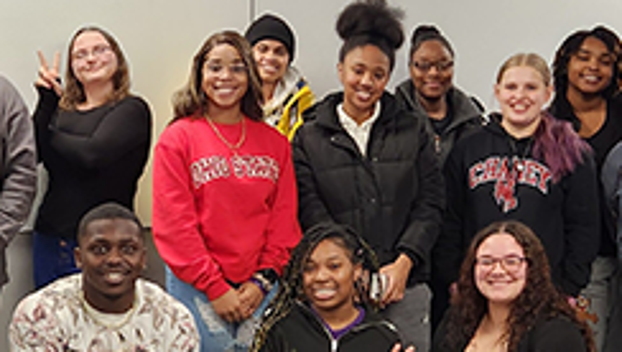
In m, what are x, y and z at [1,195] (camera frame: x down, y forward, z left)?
(0.06, 3.92, 1.01)

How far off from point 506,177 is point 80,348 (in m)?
1.50

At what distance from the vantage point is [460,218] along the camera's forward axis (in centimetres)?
398

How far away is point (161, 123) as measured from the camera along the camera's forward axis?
4.52 meters

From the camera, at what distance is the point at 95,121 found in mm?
4017

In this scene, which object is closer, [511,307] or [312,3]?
[511,307]

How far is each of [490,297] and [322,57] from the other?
1.64 metres

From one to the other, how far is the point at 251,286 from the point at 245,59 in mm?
686

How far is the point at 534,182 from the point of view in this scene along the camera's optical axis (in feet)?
12.6

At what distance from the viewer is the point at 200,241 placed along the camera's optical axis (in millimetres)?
3649

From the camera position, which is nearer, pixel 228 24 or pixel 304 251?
pixel 304 251

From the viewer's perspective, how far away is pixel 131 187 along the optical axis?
4122mm

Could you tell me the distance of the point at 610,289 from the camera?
4.15m

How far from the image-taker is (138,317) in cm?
311

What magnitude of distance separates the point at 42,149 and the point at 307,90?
1000 millimetres

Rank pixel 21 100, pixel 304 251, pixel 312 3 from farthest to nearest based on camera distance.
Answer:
pixel 312 3
pixel 21 100
pixel 304 251

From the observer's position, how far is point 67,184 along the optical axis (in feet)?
13.3

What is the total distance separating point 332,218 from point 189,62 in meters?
1.02

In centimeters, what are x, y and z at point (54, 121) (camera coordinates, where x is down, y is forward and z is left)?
(-19, 406, 86)

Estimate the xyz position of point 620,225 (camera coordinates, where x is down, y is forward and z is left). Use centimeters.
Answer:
(16, 397, -96)

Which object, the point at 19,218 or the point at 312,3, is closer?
the point at 19,218

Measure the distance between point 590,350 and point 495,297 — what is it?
1.03ft

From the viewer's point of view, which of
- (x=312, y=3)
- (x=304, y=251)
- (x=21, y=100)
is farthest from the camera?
(x=312, y=3)
